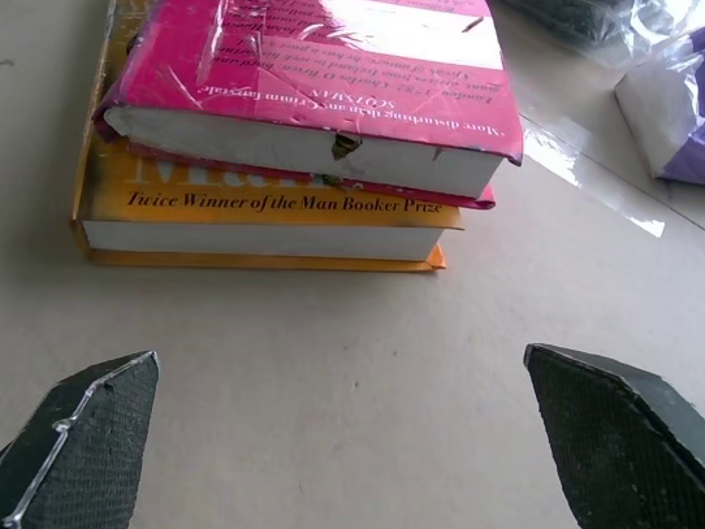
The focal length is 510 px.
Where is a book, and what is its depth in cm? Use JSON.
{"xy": [377, 92], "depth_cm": 18.6}
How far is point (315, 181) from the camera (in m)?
0.192
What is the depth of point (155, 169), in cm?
18.4
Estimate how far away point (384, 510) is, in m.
0.158
